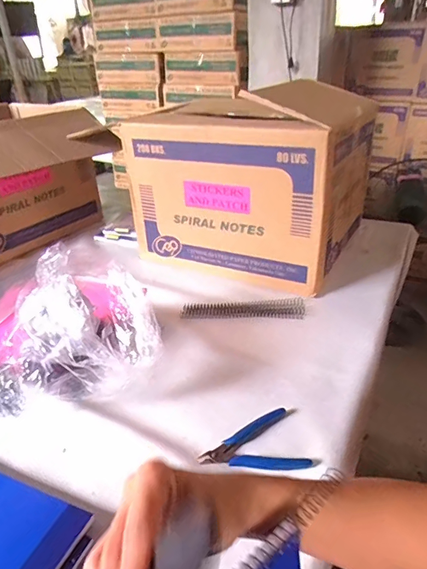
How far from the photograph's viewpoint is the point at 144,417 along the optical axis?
0.53m

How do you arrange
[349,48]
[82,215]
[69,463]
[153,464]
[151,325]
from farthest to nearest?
[349,48]
[82,215]
[151,325]
[69,463]
[153,464]

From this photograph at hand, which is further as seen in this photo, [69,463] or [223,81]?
[223,81]

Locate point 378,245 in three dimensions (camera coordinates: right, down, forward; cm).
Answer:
(37.5, -8.8, 93.4)

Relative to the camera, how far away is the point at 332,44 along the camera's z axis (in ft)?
4.84

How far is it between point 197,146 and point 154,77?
140.1 cm

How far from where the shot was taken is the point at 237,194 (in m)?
0.73

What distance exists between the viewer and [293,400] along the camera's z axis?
21.44 inches

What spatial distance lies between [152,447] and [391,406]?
3.950 feet

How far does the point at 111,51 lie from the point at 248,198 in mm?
1617

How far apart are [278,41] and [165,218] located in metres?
0.95

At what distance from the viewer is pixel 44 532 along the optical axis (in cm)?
40.1

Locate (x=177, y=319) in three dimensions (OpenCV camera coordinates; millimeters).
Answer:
(-63, 61, 718)

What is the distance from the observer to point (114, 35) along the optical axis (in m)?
1.86

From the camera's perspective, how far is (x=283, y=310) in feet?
2.35

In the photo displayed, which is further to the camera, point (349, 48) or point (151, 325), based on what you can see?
point (349, 48)

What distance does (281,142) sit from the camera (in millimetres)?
647

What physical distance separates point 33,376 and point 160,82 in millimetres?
1746

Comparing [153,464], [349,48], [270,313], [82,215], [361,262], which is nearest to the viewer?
[153,464]

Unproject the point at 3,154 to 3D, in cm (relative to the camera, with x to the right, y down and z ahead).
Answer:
(-39.6, -24.5, 77.5)

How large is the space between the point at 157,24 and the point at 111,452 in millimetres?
1799

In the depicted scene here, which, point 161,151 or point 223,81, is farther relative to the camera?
point 223,81

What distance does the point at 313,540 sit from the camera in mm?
294
